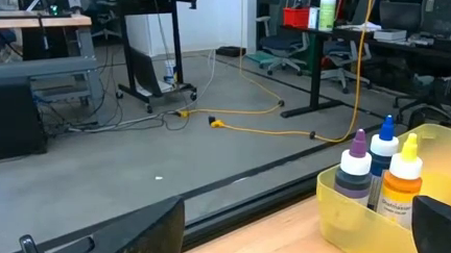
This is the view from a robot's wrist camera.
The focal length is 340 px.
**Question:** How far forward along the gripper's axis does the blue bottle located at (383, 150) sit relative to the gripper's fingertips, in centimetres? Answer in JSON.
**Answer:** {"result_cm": 22.8}

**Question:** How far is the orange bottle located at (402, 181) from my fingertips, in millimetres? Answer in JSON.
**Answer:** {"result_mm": 222}

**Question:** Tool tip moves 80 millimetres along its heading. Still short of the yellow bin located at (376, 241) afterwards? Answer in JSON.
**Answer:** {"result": true}

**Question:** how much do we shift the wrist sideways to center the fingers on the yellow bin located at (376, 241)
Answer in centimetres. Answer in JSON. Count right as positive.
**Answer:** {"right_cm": 8.4}

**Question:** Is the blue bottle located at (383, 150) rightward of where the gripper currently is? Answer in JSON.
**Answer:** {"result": true}

